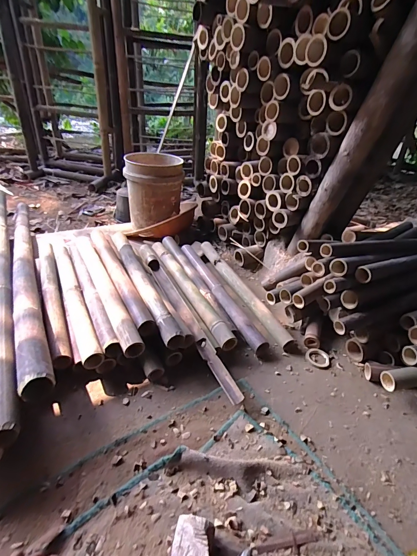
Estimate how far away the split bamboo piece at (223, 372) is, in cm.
88.0
